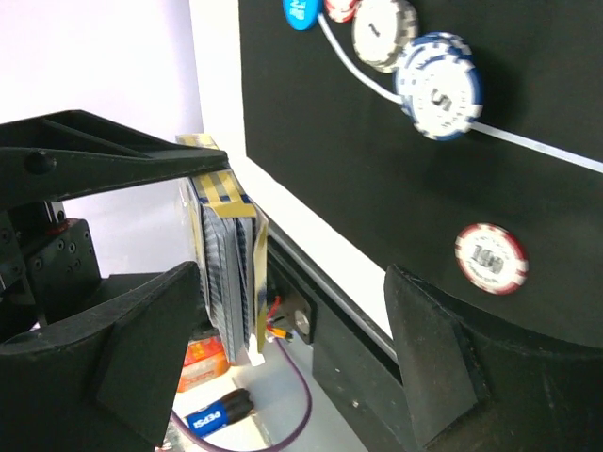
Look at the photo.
| the red-edged chip at x=491, y=256 span across | 4 centimeters |
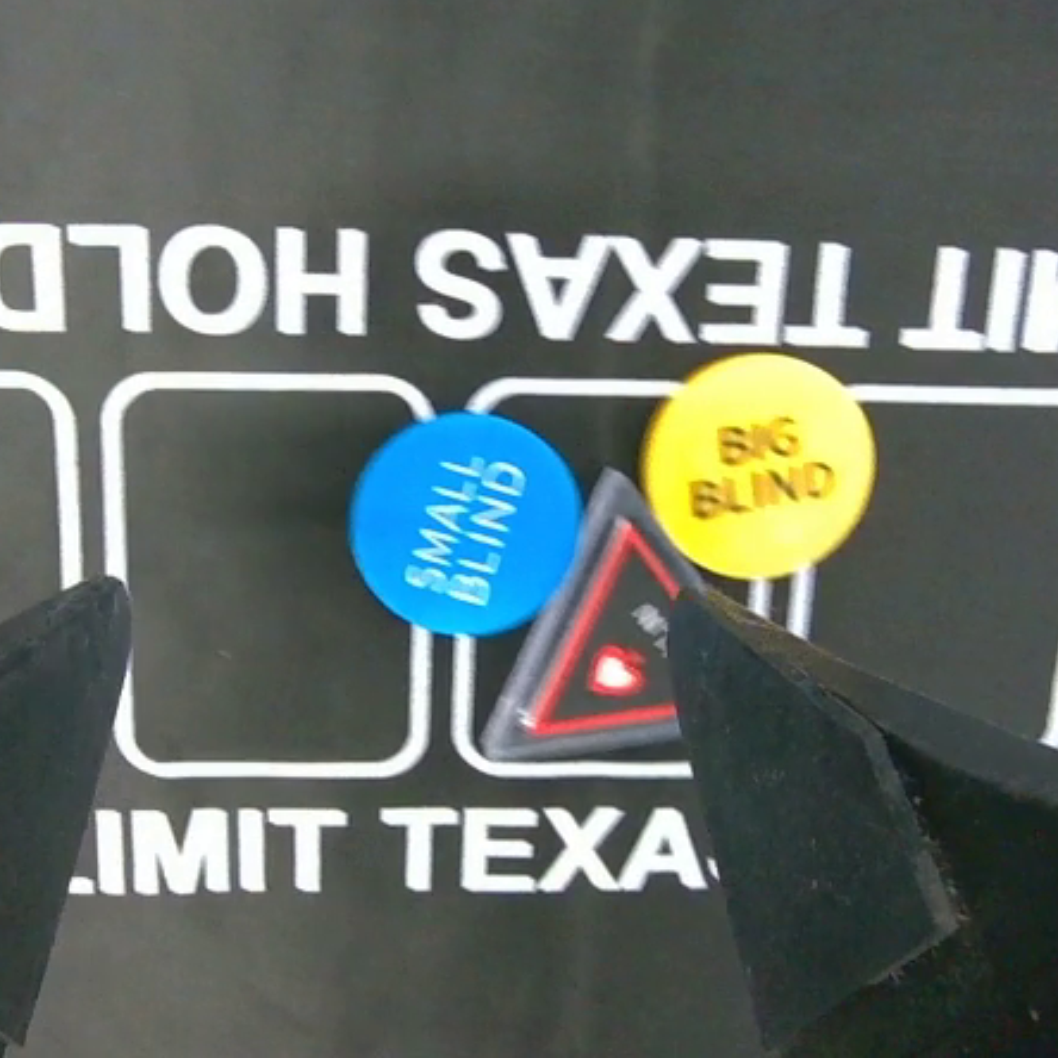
| the blue button at x=465, y=503 span across | 5 centimeters |
